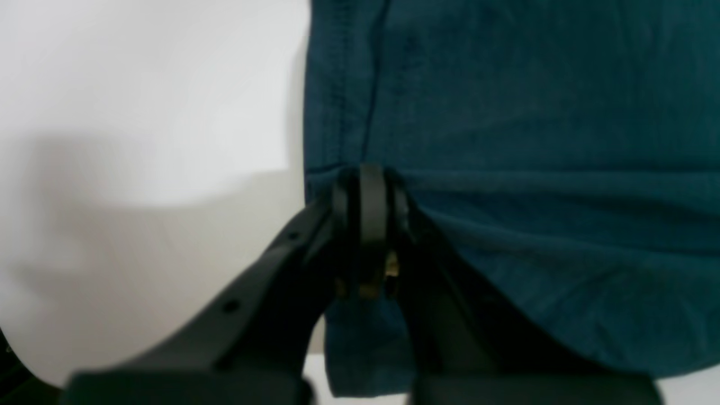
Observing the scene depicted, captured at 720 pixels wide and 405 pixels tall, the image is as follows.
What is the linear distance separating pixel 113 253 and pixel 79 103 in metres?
0.081

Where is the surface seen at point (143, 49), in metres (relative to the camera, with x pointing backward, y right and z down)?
(-0.135, -0.100, -0.070)

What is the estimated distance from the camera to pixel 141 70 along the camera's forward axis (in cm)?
13.8

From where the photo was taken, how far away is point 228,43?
4.88 inches

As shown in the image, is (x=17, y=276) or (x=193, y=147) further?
(x=17, y=276)

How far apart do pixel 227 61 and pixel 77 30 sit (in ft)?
0.287

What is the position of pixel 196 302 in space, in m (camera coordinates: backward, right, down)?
(-0.162, -0.090, 0.052)

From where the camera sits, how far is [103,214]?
0.544 feet

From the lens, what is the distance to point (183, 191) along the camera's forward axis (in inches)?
5.76

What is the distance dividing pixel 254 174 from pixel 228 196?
18 millimetres

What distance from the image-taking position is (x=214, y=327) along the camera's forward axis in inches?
2.21

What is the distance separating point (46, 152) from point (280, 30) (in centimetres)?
15.8

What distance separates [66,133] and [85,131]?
0.051 ft

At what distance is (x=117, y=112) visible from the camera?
14.7 centimetres

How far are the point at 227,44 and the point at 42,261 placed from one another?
0.632 ft

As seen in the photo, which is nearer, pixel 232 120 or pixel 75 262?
pixel 232 120

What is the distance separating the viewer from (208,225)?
147mm

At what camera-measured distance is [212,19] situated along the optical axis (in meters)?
0.123

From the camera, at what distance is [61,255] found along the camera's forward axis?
184mm

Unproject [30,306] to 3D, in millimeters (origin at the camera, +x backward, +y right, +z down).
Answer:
(-206, -232, 70)

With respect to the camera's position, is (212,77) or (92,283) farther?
(92,283)
